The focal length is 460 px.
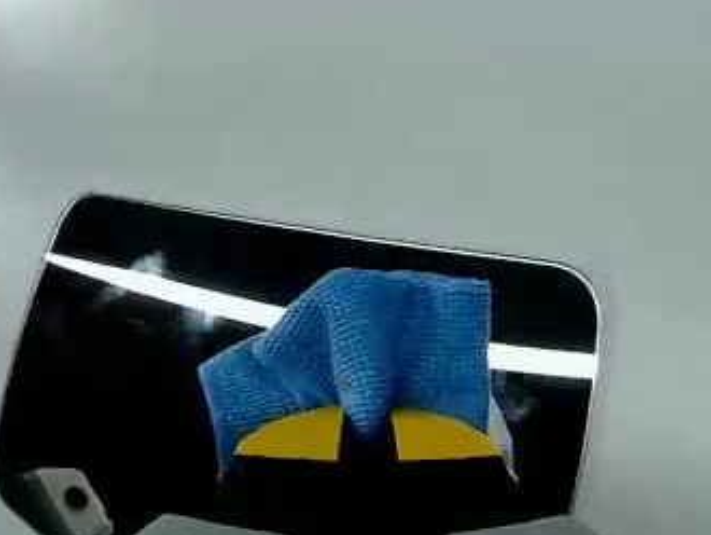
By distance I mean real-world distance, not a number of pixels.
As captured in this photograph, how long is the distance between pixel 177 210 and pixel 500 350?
0.445 feet

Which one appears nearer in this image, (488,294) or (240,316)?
(488,294)

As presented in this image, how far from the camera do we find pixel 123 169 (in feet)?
0.641

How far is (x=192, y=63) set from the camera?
0.698ft

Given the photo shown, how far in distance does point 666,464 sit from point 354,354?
0.118 meters

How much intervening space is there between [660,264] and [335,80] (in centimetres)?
15.6

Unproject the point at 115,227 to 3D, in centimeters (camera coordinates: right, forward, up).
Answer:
(-10.7, 18.1, 1.5)

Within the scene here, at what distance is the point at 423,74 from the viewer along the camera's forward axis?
7.19 inches

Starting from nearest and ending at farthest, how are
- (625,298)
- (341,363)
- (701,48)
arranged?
(341,363), (625,298), (701,48)

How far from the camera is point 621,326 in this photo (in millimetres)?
136

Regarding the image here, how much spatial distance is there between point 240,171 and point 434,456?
0.452 feet

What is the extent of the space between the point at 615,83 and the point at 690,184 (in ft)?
0.187

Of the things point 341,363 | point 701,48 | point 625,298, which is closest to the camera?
point 341,363

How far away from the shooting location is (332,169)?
6.86 inches

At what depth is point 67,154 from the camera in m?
0.209

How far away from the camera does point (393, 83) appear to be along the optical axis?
0.184m

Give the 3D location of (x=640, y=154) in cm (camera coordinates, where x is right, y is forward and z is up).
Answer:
(11.7, 15.3, 4.2)

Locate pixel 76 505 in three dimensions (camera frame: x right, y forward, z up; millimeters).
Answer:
(-112, 142, -103)

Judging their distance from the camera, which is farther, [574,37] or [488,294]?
[574,37]

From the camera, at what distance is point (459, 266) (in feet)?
0.487

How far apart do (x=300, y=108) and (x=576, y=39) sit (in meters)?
0.136

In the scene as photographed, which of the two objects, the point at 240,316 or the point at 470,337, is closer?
the point at 470,337

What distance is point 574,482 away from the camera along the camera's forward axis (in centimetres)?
11.8
